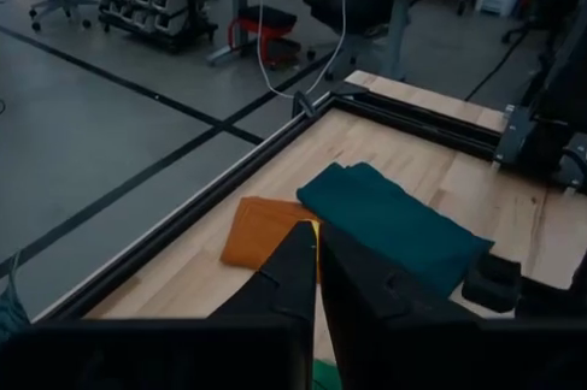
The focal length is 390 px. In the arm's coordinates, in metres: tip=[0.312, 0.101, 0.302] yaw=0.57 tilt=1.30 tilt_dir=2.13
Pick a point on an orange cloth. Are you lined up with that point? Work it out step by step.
Orange cloth: pixel (266, 217)
Spot straight below the gripper: below the image
Offset right in the image ≈ -0.014 m
Offset up in the image ≈ 0.320 m
Image right, in the arm's axes = (cos(yaw), sin(yaw)) = (cos(0.57), sin(0.57)) = (0.842, 0.540)
Image up, in the arm's axes = (-sin(yaw), cos(yaw)) = (-0.540, 0.842)
Move = offset right × image right + offset up × image up = -0.014 × (0.842, 0.540) + 0.320 × (-0.540, 0.842) = (-0.185, 0.262) m
Target = tip + move = (0.312, 0.101) + (-0.185, 0.262) = (0.127, 0.363) m
Length of the move = √((-0.185)² + 0.262²) = 0.321 m
Lined up (within 0.02 m)? 0.321 ≥ 0.02, so no
